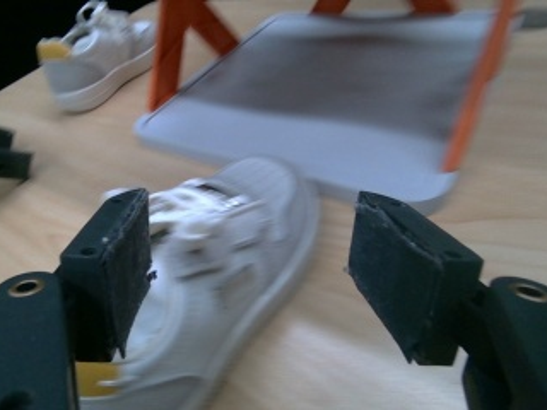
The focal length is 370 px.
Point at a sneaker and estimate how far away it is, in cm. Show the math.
Position in the image: (98, 57)
Endpoints: (75, 24), (120, 84)
Size in pixels = √((120 − 75)² + (84 − 24)²) = 75 px
Actual size ≈ 7.3 cm
Distance = focal length × actual size ÷ size in pixels = 370 × 7.3 ÷ 75 = 36.0 cm
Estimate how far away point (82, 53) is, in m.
0.362
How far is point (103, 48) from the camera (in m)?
0.374
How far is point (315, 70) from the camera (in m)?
0.324
